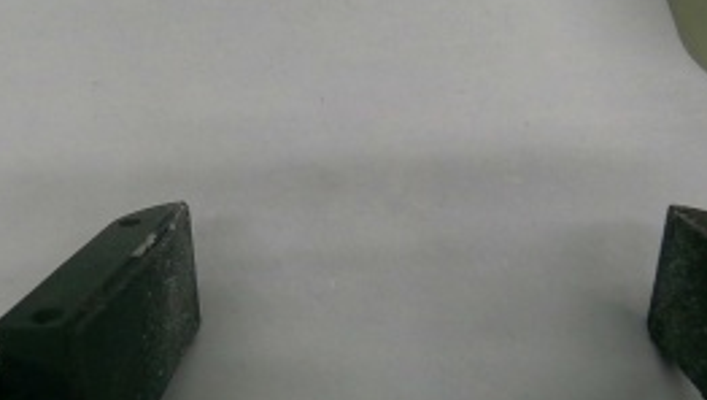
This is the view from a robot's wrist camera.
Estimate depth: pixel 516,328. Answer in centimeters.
Roughly 10.0 centimeters
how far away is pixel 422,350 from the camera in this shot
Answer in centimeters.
Roughly 9.9 centimeters
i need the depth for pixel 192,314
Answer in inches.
Roughly 3.8 inches
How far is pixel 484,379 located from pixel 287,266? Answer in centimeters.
Roughly 3.9 centimeters
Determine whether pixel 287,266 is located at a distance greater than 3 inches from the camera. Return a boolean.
True
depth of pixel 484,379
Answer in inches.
Roughly 3.8 inches
